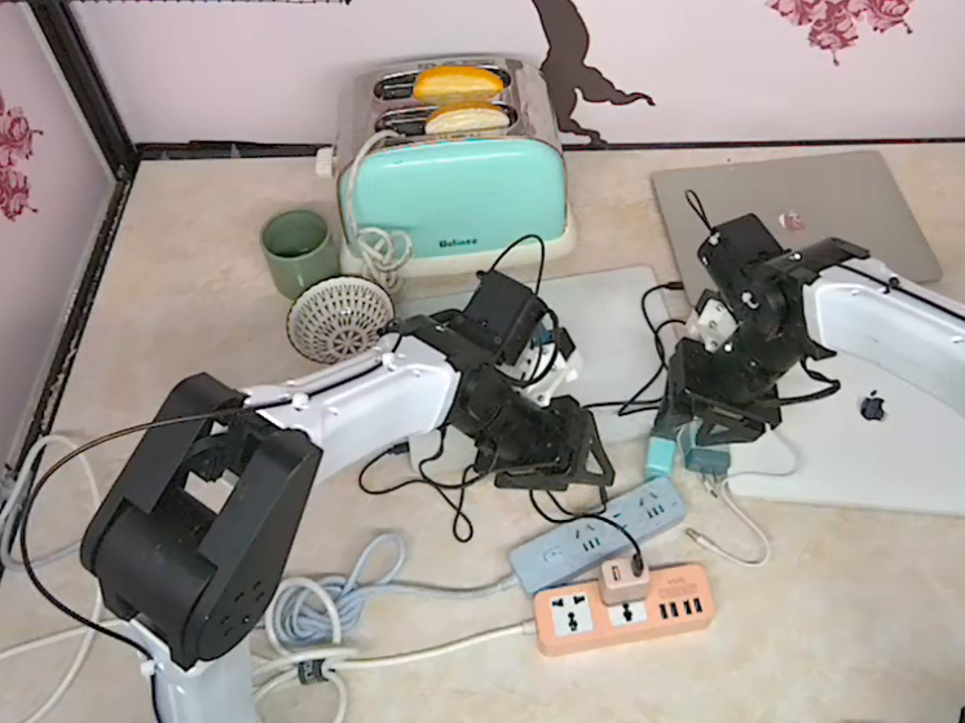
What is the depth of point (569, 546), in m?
0.873
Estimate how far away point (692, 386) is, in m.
0.829
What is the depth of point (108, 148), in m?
1.222
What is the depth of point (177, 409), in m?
0.515
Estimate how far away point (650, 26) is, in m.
1.154
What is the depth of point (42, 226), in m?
1.079
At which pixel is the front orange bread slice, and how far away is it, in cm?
(452, 119), 99.8 cm
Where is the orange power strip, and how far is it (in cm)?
(678, 600), 83.7 cm
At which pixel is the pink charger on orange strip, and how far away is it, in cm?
(618, 585), 80.6 cm
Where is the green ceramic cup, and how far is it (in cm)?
(299, 250), 107.4 cm
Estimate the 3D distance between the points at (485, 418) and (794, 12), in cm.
66.0
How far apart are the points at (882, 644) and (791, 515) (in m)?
0.135
